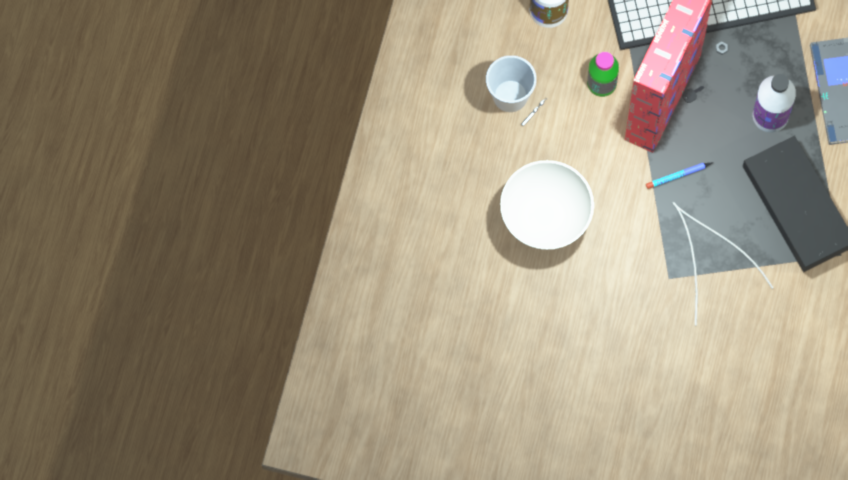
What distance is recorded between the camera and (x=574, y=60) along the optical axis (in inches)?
199.97

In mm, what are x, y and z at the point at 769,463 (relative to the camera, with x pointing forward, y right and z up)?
(4853, 586, -379)

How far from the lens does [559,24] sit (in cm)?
510.0

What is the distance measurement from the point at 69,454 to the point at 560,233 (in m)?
1.15

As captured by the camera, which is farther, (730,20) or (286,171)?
(286,171)

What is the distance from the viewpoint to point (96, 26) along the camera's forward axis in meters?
5.79

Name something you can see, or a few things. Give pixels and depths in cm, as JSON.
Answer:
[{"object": "bottle", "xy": [774, 103], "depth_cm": 491.4}]

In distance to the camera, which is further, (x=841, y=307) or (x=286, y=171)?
(x=286, y=171)

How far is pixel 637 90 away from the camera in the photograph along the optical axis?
4.78 m

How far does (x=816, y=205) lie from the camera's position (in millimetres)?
4953

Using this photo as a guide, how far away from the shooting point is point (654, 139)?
16.264ft

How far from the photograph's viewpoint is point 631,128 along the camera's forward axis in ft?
16.27

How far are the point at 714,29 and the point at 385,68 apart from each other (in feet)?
1.93

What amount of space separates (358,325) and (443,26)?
57.3 cm

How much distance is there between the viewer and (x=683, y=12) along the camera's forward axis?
15.686 ft

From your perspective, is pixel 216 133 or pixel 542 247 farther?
pixel 216 133

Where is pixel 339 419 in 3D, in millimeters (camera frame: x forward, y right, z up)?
(4888, -144, -307)

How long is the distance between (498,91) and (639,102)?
1.080ft
